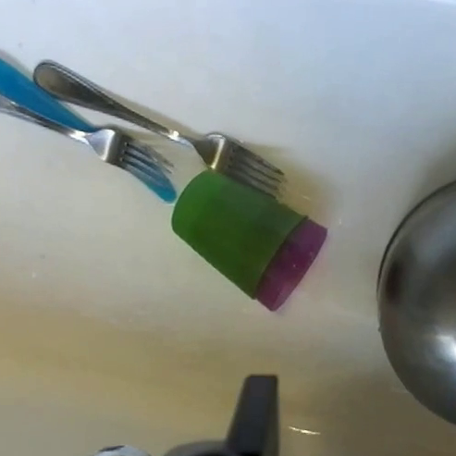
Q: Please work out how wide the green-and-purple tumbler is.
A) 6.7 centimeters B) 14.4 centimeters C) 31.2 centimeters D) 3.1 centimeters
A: A
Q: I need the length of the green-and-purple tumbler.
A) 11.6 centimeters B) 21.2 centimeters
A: A
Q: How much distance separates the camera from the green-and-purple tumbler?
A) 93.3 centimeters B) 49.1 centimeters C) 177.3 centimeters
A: B
